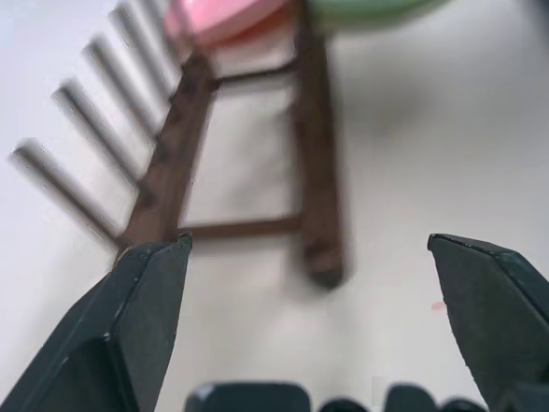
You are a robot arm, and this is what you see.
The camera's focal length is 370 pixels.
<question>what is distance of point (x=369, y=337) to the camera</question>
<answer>15.5 centimetres</answer>
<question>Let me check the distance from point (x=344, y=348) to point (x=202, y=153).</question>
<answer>16.3 centimetres</answer>
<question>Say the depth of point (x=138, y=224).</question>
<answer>19.3 centimetres</answer>
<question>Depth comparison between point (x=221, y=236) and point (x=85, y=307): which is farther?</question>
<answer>point (x=221, y=236)</answer>
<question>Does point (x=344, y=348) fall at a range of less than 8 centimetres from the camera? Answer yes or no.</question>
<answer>no</answer>
